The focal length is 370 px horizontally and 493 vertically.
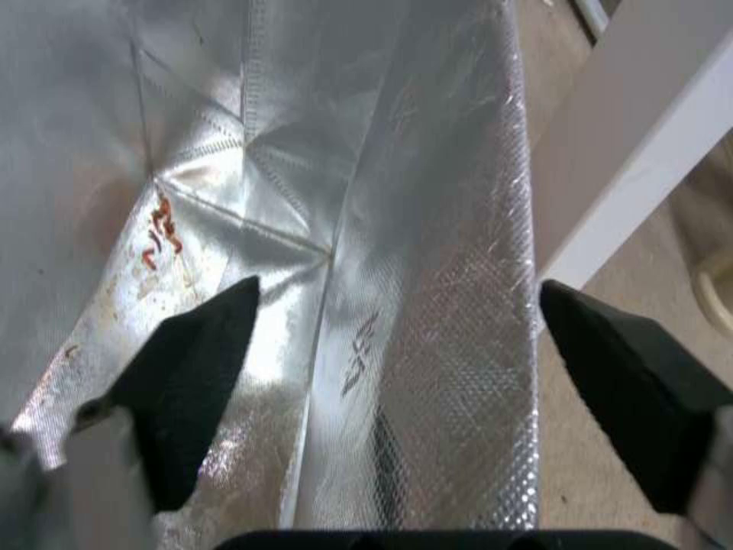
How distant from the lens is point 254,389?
1.008 feet

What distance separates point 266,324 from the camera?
0.332 meters

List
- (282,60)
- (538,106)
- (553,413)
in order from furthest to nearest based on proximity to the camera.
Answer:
(538,106) → (553,413) → (282,60)

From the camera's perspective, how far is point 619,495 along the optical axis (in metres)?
0.357

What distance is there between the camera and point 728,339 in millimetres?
508

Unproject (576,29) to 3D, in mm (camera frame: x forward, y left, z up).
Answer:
(888, -511, 456)

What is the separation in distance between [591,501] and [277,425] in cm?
29.4

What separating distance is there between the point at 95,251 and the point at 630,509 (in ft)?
1.731

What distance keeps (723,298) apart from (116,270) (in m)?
0.785

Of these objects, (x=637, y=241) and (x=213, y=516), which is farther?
(x=637, y=241)

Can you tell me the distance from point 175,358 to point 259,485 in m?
0.233

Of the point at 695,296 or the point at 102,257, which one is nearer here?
the point at 102,257

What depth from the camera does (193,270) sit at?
0.339 m

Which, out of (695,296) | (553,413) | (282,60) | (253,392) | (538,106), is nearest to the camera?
(282,60)

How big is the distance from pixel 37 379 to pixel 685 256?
2.619ft

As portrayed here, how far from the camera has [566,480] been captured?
348 millimetres

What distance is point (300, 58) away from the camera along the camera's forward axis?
24.7cm

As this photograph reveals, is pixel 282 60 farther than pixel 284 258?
No

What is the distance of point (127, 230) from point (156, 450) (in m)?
0.323

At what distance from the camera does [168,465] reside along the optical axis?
0.072m

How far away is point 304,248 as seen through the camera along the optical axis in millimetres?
371

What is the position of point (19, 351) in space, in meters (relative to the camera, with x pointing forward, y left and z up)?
(0.272, 0.255, -0.040)

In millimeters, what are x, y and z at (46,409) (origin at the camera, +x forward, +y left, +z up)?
(262, 227, -69)
